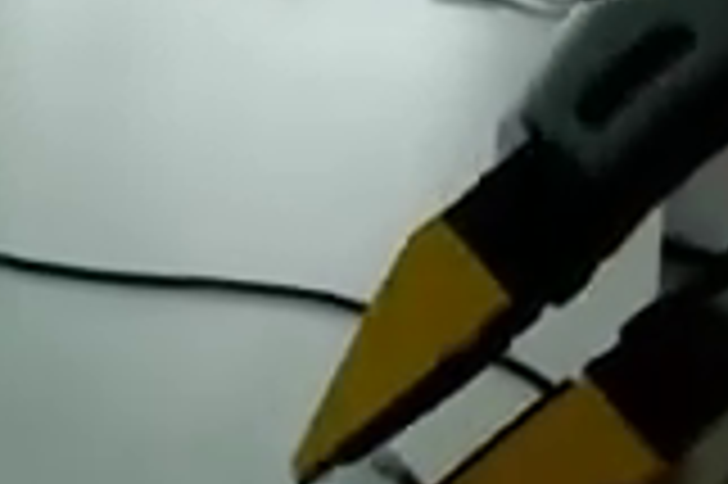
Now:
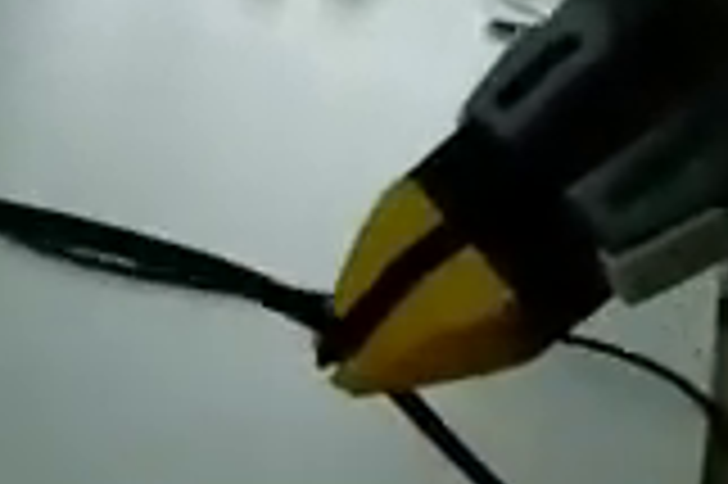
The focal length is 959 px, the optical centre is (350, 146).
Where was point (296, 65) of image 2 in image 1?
[240, 40]
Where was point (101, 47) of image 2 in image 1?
[45, 33]
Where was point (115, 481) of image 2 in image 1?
[72, 478]
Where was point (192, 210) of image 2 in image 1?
[138, 197]
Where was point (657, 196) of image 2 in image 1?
moved
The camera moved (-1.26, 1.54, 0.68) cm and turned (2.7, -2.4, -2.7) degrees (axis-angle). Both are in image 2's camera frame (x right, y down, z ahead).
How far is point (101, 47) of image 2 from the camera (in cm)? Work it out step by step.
Match in image 1: (45, 33)
Lens distortion: too large to triangulate
Estimated depth: about 87.3 cm
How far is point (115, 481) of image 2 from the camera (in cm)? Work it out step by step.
Match in image 1: (72, 478)
Lens distortion: too large to triangulate
Estimated depth: about 36.8 cm
